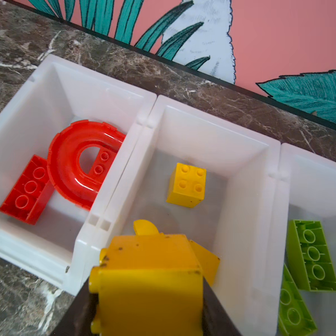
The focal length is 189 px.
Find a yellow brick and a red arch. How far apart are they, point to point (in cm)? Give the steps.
Yellow brick: pixel (150, 270), depth: about 7.2 cm
Red arch: pixel (77, 171), depth: about 20.0 cm
Difference in the image plane: about 8.1 cm
Depth difference = 20.0 - 7.2 = 12.8 cm
Total distance = sqrt(difference in the image plane^2 + depth difference^2) = sqrt(8.1^2 + 12.8^2) = 15.1 cm
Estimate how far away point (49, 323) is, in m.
0.179
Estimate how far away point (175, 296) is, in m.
0.072
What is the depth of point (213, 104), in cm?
28.3
